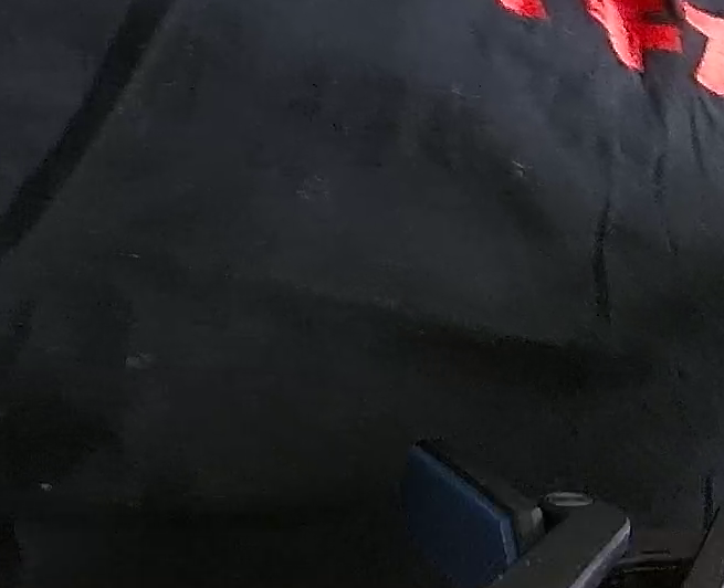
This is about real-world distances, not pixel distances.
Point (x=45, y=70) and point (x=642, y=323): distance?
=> 15.3 cm
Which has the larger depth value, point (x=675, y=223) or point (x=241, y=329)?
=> point (x=675, y=223)
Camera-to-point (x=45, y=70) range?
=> 15.5 cm
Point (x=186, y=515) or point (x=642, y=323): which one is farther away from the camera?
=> point (x=642, y=323)
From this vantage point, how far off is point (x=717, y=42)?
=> 24.1 cm
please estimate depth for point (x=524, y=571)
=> 8.7 cm
